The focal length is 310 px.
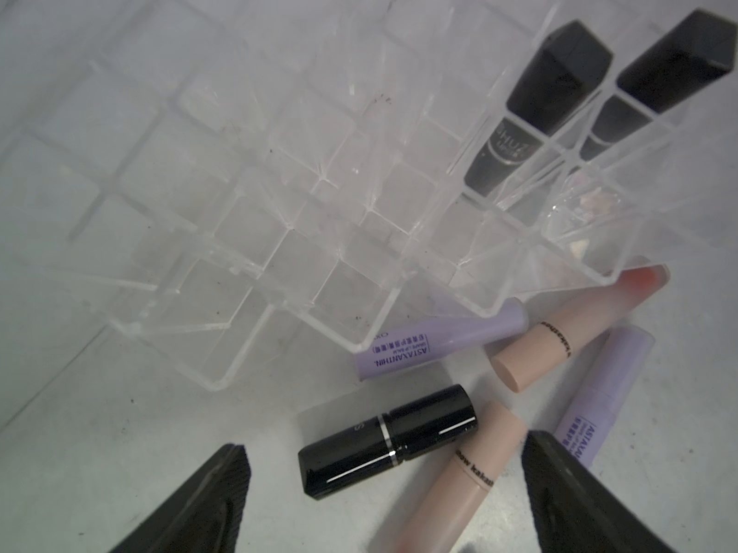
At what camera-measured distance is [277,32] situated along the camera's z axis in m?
0.15

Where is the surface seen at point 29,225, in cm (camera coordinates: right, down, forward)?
(-15.2, -2.2, 13.8)

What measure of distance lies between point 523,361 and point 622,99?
0.322 ft

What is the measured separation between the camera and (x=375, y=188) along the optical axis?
0.15m

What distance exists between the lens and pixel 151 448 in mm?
134

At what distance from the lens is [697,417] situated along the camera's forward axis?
156mm

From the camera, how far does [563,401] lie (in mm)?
150

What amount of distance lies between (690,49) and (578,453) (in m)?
0.14

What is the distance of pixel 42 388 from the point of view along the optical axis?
0.13 meters

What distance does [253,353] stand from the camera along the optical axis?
14.1 centimetres

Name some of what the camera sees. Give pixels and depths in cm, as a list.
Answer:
- matte black square-capped lipstick (527, 115): 10.4 cm
- peach-pink slim tube (469, 473): 12.9 cm
- bench (53, 455): 13.1 cm
- organizer (177, 287): 14.1 cm
- pale lilac plastic tube (436, 344): 13.7 cm

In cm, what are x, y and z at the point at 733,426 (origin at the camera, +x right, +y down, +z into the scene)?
(18.4, 7.1, 15.7)

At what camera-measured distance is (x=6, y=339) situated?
0.438 feet

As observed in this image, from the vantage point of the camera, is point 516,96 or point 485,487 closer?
point 516,96

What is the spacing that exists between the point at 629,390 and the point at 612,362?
13mm

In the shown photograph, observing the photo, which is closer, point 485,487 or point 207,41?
point 485,487

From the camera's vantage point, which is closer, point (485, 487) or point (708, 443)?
point (485, 487)

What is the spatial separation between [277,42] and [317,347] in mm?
142
